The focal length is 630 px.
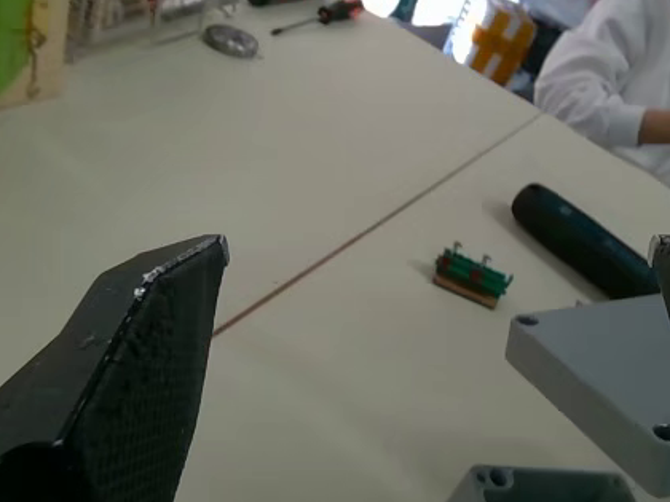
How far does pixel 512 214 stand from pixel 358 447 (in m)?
0.271

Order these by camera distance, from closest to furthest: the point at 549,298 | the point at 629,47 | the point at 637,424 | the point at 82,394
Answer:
the point at 82,394, the point at 637,424, the point at 549,298, the point at 629,47

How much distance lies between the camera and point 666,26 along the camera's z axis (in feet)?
2.932

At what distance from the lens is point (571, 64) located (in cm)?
91.5

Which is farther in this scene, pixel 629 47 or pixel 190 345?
pixel 629 47

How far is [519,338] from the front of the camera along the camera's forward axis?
0.199m

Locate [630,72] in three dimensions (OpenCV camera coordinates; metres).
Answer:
(0.457, -0.276, 0.918)

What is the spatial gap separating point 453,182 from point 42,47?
30.4cm

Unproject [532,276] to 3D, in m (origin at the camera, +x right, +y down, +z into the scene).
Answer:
(0.137, 0.017, 0.429)

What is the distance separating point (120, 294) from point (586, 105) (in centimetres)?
91.7

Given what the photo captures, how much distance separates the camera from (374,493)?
0.267 m

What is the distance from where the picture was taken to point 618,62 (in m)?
0.901

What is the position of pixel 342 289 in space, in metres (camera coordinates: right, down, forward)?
(0.005, 0.021, 0.361)

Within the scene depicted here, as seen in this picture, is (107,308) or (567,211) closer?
(107,308)

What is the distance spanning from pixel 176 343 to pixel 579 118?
90.6cm

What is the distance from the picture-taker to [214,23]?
0.573 metres

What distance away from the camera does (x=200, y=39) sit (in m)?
0.556

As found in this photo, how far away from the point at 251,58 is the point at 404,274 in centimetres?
28.4

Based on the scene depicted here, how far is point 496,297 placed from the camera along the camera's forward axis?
0.385m

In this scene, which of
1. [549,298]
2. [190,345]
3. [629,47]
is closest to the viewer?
[190,345]

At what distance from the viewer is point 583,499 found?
257mm

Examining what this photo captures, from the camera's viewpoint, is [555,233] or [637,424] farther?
[555,233]
